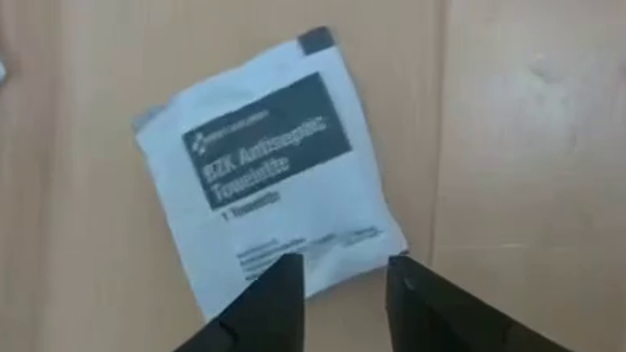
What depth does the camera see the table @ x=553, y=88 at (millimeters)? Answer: Approx. 112 mm.
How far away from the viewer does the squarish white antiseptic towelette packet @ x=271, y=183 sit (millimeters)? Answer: Approx. 120 mm.
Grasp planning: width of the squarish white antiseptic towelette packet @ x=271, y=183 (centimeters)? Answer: Approx. 5.1 cm.
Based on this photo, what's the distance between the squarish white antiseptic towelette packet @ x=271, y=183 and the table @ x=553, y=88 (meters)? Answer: Approx. 0.065 m.
